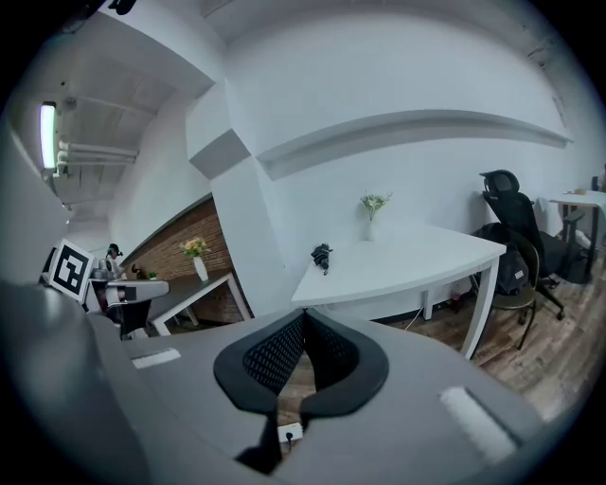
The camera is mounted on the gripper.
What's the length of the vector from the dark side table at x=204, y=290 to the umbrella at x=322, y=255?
35.8 inches
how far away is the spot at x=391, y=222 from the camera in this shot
33.1 inches
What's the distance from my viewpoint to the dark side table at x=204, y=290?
35.8 inches
